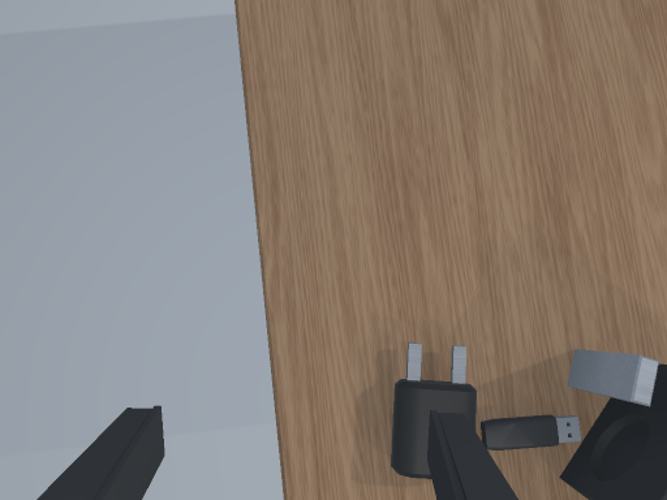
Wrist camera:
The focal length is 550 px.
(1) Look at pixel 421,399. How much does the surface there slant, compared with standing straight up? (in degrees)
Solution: 85
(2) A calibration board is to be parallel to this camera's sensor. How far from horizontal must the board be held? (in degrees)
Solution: 8
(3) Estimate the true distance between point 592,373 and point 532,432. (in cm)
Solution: 4.1
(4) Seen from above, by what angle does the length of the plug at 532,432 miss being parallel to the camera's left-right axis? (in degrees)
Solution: 4
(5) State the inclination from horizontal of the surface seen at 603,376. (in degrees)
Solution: 90
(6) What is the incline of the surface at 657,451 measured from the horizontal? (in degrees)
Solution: 90
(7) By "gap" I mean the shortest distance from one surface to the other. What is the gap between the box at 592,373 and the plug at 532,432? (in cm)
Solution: 1.3
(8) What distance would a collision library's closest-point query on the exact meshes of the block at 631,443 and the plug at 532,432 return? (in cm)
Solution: 0.3
